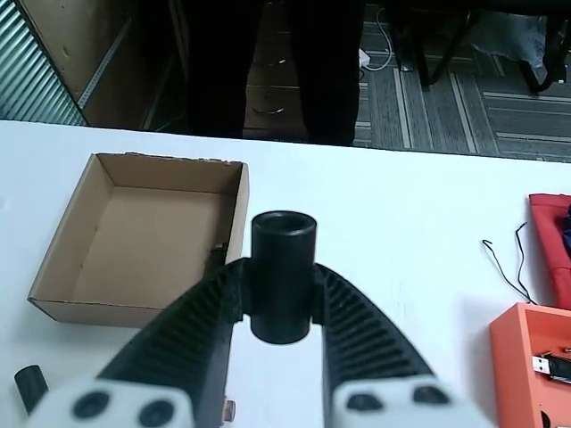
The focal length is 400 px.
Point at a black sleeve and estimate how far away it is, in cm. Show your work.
Location: (284, 259)
Edge pixels: (249, 274), (314, 280)
Size in pixels = sqrt((314 - 249)^2 + (280 - 274)^2) = 65 px
Actual size: about 2.3 cm
Distance = focal length * actual size / size in pixels = 400 * 2.3 / 65 = 14.2 cm
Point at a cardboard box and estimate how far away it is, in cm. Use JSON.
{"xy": [135, 314], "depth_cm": 31.3}
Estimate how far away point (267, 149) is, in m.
0.459
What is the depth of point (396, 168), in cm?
44.7
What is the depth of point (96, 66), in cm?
120.6
